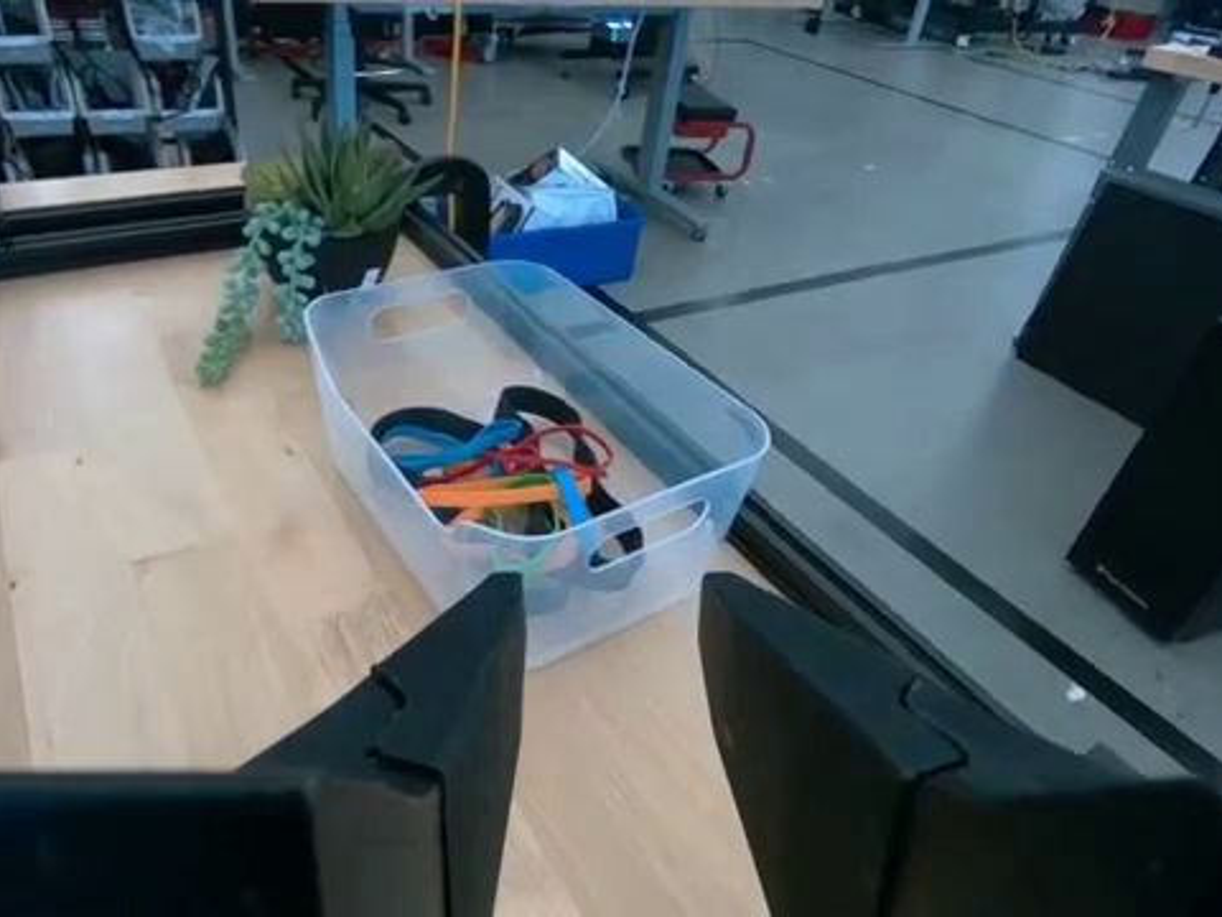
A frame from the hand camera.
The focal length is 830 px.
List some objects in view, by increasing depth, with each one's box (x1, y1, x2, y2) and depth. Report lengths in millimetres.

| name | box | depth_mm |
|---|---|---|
| clear plastic bin | [306, 262, 769, 667] | 395 |
| potted succulent plant | [196, 125, 433, 385] | 500 |
| clear plastic bin | [64, 48, 155, 138] | 1953 |
| clear plastic bin | [145, 53, 227, 132] | 2000 |
| clear plastic bin | [178, 122, 242, 166] | 2092 |
| blue plastic bin | [489, 199, 644, 288] | 2454 |
| red stool | [621, 84, 756, 199] | 3059 |

